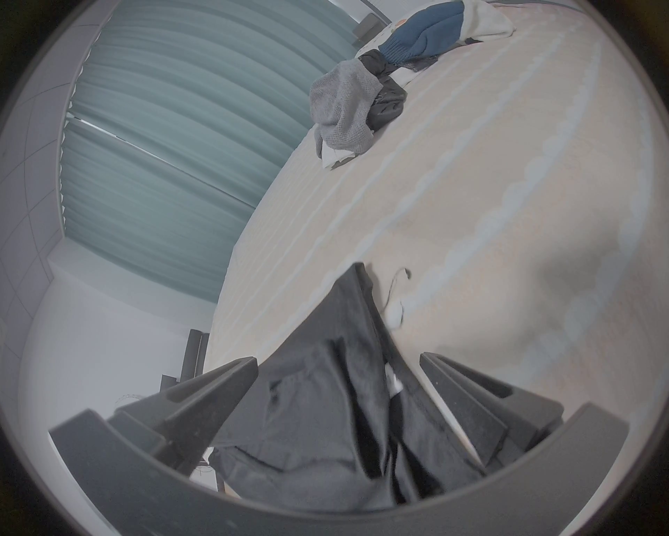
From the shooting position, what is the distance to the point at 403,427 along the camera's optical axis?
84 millimetres

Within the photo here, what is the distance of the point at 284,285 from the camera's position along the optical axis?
29.4 cm

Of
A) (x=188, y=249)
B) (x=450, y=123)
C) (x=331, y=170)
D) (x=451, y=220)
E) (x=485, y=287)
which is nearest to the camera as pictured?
(x=485, y=287)

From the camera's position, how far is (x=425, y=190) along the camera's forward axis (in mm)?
144

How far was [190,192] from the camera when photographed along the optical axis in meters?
1.220

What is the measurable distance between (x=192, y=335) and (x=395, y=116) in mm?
2659

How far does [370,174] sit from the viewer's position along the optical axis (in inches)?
8.70

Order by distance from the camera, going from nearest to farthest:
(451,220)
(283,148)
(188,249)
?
(451,220) < (283,148) < (188,249)

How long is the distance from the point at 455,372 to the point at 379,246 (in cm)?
12.3

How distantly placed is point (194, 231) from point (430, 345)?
6.623 ft

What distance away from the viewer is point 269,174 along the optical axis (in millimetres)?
1312

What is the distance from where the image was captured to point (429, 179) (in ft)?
0.473

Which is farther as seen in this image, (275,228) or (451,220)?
(275,228)

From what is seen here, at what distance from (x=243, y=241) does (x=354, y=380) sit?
3.572 ft

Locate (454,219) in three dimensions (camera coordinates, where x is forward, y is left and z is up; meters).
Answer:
(0.116, -0.089, 0.036)

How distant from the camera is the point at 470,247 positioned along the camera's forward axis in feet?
0.332

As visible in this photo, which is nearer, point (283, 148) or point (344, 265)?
point (344, 265)

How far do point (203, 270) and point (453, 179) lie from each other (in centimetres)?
234.1

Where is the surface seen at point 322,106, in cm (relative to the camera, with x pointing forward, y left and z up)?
(25.9, 2.1, 29.2)

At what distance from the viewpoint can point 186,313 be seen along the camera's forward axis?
75.13 inches

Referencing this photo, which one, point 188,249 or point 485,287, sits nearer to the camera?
point 485,287

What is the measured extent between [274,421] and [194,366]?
232.9 centimetres

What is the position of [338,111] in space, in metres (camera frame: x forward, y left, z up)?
(0.227, -0.007, 0.245)
